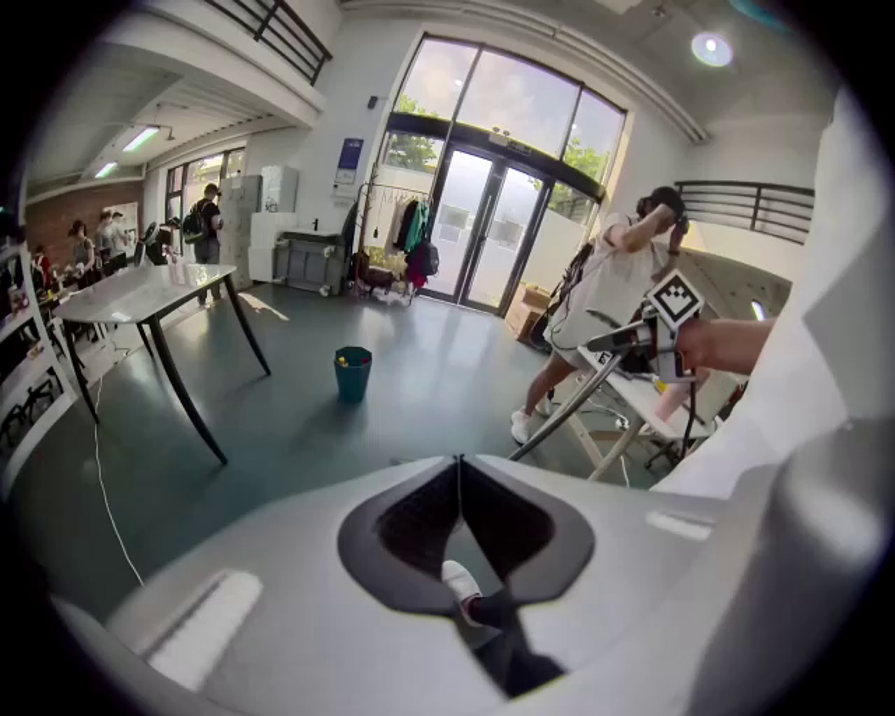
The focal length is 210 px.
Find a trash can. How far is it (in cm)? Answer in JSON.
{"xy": [355, 379], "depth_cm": 110.2}
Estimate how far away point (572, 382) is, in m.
2.213
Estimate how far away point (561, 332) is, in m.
1.034
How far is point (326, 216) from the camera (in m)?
2.410
